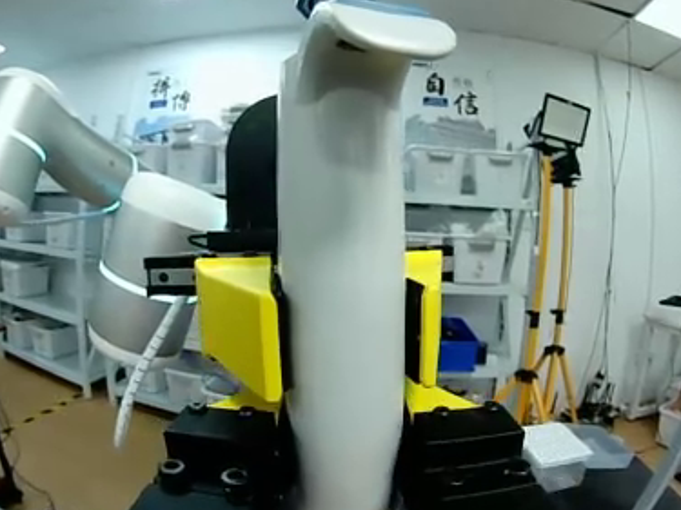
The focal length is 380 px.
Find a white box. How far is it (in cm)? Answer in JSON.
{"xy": [478, 256], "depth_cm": 169.7}
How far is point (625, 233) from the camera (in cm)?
219.7
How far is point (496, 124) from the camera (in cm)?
229.0
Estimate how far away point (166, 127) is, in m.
2.485
